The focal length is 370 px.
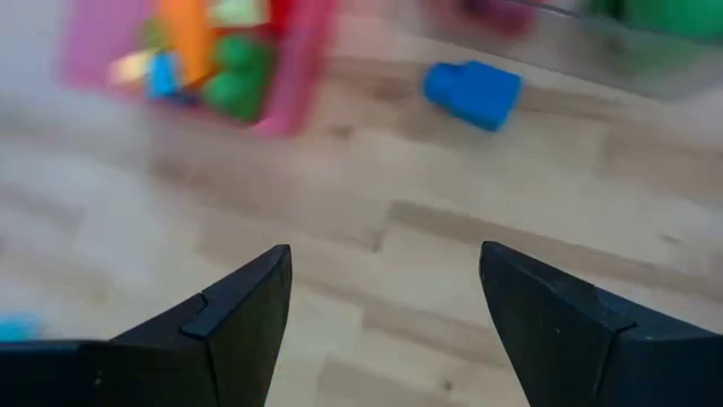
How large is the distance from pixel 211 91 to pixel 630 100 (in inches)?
11.51

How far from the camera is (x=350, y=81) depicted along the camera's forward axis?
28.9 centimetres

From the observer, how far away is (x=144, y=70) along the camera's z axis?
0.968 ft

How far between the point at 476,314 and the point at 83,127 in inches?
15.44

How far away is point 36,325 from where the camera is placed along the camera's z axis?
357 millimetres

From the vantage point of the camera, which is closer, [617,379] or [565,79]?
[617,379]

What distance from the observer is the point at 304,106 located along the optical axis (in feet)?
0.956

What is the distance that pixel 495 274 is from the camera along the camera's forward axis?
10.4 cm

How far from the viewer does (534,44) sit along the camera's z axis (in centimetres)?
25.7

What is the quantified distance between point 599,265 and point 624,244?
2.0 cm

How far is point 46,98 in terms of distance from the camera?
14.31 inches

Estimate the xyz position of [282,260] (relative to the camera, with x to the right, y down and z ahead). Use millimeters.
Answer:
(-20, 15, 94)

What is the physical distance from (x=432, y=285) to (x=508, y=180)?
9.3 centimetres

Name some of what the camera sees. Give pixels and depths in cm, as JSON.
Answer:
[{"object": "blue brick", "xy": [472, 92], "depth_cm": 23.6}]

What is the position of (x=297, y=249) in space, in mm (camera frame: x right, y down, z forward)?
(-50, 37, 295)

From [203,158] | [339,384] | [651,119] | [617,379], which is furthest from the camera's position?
[203,158]

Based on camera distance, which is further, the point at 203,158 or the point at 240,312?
the point at 203,158

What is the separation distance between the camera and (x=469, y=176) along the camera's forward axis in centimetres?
26.6
